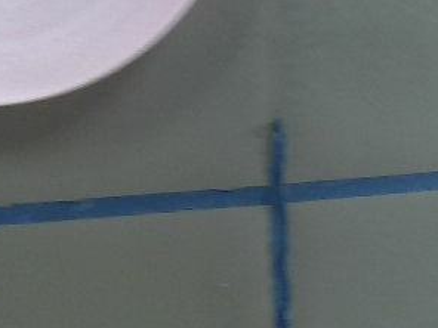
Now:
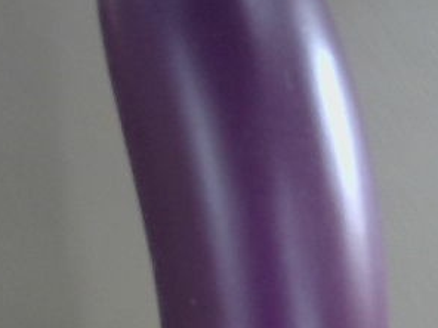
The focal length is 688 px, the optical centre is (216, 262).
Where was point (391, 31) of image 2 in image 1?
out of view
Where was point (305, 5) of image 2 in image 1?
out of view
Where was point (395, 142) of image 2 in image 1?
out of view
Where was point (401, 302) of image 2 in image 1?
out of view
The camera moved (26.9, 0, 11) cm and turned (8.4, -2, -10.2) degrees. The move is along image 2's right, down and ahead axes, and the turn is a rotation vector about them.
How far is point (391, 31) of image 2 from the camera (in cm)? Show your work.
In image 1: out of view, so can't triangulate
Estimated depth ≈ 30.9 cm
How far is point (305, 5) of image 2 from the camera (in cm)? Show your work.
In image 1: out of view, so can't triangulate
Estimated depth ≈ 12.1 cm
